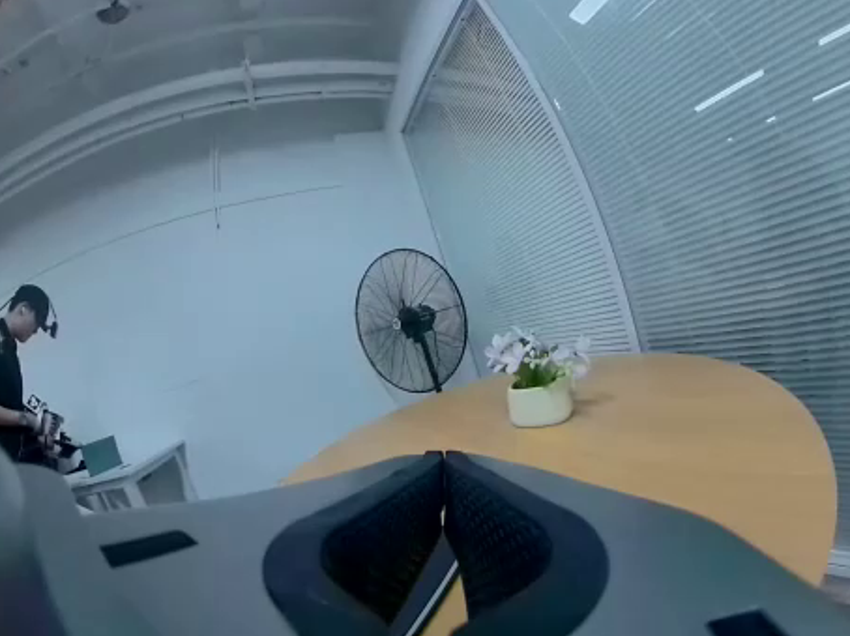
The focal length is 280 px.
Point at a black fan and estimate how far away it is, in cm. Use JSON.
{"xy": [410, 317], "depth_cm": 149.9}
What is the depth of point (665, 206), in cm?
61.5
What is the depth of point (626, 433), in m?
0.375
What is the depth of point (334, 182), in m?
1.843
